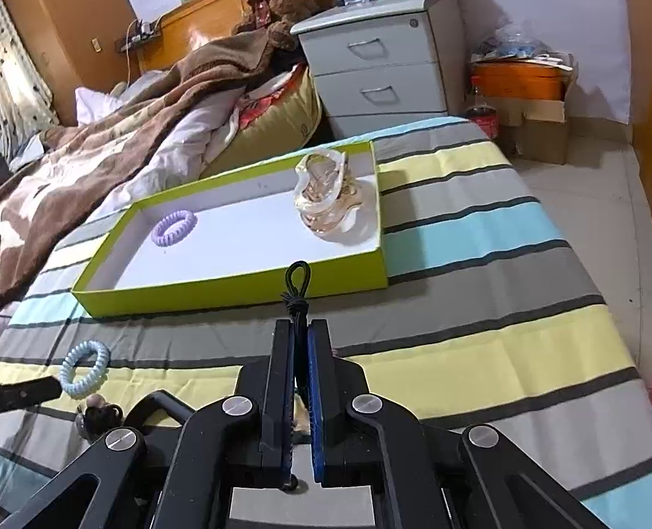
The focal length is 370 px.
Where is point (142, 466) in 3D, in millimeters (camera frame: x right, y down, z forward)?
(-37, 43, 63)

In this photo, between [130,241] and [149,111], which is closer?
[130,241]

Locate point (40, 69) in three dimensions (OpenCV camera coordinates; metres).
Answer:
(-1.980, -1.341, 1.765)

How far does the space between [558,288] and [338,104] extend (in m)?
0.976

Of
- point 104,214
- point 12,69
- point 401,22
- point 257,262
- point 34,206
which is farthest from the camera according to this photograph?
point 12,69

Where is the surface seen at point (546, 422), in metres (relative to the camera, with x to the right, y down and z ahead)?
(0.106, 0.076, 0.144)

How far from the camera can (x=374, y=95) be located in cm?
95.6

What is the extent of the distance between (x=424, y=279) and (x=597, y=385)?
12.7cm

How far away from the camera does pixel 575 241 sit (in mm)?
803

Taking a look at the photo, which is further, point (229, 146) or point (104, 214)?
point (229, 146)

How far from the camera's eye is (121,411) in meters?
0.209

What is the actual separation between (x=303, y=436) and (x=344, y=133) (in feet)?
3.440

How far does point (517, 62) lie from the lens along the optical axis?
91.9 cm

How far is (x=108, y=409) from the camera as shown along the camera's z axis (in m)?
0.202

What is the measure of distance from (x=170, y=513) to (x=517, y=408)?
0.530ft

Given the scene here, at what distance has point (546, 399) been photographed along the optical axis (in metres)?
0.151

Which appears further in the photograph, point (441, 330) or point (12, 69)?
point (12, 69)

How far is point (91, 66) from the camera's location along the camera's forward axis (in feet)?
5.367

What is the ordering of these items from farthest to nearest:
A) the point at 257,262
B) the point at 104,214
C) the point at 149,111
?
the point at 149,111 → the point at 104,214 → the point at 257,262

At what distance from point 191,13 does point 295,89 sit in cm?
102.7

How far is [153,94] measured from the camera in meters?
1.208

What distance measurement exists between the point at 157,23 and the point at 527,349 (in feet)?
7.265

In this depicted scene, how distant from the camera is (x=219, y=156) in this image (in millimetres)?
856
